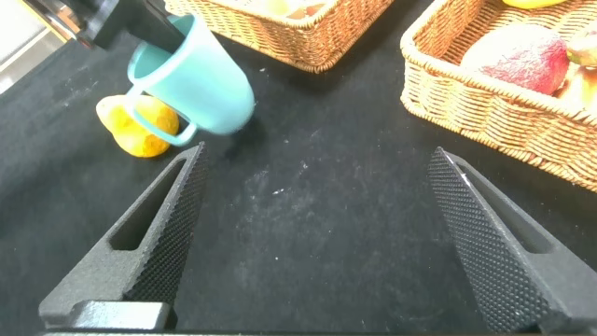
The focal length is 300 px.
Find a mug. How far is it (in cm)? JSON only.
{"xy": [193, 78], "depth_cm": 25.6}
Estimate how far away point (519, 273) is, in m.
0.070
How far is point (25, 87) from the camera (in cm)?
57.9
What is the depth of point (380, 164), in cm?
27.7
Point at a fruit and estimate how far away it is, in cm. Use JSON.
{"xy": [519, 54], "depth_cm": 20.6}
